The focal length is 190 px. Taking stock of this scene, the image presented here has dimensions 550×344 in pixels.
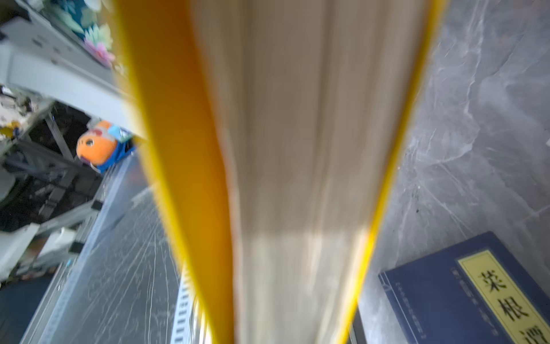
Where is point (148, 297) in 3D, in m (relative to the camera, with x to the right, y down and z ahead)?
(-0.267, 0.236, 0.369)

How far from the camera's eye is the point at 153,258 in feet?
1.367

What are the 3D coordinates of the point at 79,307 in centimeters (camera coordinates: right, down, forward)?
(-46.3, 29.2, 43.0)

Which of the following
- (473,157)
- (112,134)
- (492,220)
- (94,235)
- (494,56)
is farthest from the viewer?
(112,134)

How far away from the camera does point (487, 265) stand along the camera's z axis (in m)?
0.203

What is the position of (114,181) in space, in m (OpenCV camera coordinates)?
(-0.600, 0.051, 0.669)

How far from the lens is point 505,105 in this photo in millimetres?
295

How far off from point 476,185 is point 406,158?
90 mm

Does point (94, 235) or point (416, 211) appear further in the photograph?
point (94, 235)

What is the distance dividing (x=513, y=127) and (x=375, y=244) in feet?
0.827

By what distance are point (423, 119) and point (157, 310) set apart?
572 millimetres

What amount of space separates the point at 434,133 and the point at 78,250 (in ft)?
2.969

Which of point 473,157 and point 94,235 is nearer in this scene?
point 473,157

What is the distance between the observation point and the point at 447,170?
0.282 meters

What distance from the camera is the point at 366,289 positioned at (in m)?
0.250

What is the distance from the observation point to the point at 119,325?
363 mm

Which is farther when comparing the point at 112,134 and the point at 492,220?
the point at 112,134

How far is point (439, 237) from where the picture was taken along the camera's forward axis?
0.247m

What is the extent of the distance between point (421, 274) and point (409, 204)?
0.289 ft

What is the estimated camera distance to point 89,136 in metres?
0.694

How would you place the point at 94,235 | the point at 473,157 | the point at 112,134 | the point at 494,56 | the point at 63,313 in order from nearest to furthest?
the point at 473,157 → the point at 494,56 → the point at 63,313 → the point at 94,235 → the point at 112,134

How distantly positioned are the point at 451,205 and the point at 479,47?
1.042 ft

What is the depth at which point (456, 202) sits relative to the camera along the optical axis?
0.848ft
